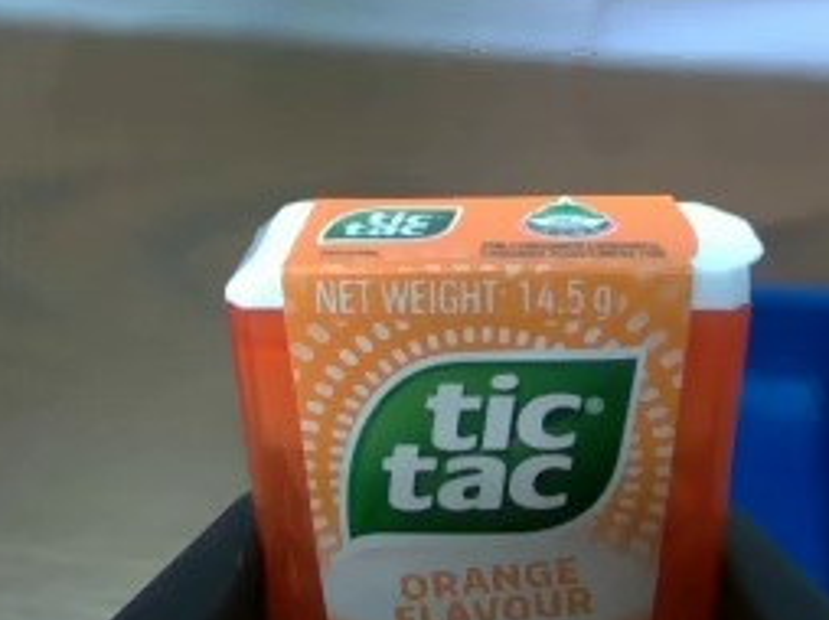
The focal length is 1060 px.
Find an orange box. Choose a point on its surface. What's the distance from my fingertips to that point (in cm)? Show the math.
Where the fingertips would meet: at (473, 567), depth ≈ 9.6 cm
Orange box: at (487, 341), depth ≈ 7.2 cm
Forward = object depth − fingertip depth = 7.2 − 9.6 = -2.4 cm
Right of the fingertips ≈ 0.1 cm
Down from the fingertips ≈ -2.5 cm
Distance = √(forward² + right² + down²) = √((-2.4)² + 0.1² + (-2.5)²) = 3.5 cm
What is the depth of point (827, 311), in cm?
33.4
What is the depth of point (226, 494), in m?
0.376
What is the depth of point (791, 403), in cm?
39.5
